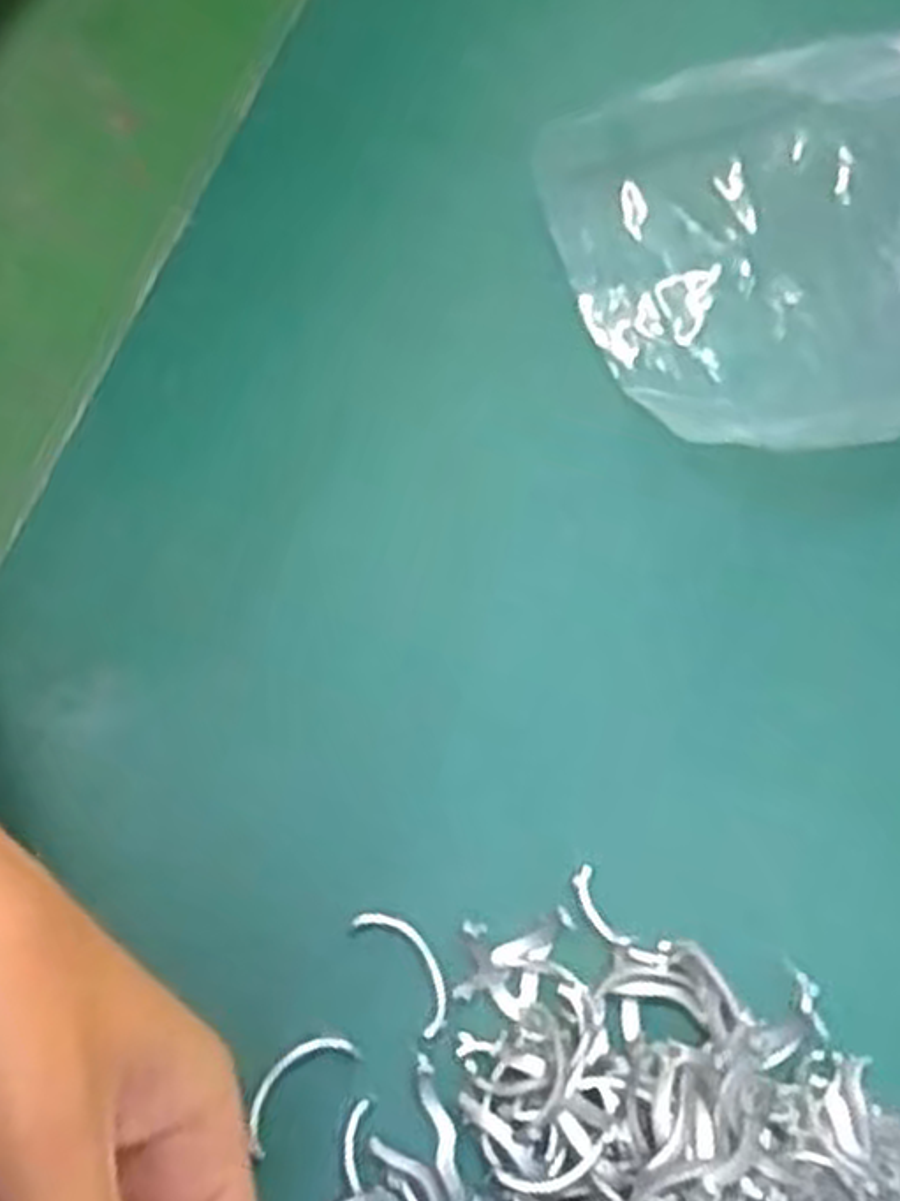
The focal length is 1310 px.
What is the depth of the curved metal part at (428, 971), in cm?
33.4
